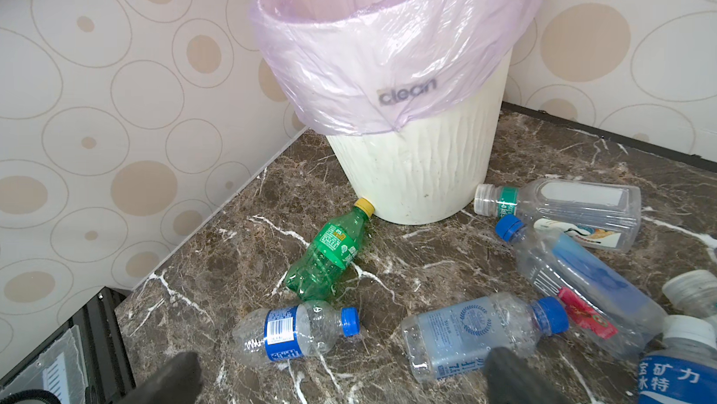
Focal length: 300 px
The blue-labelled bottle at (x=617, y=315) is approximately 5.5 cm in width.
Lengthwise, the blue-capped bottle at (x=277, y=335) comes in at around 16.0 cm.
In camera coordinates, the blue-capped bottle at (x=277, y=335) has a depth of 35.0 cm.
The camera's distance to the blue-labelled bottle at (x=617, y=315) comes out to 26.6 cm.
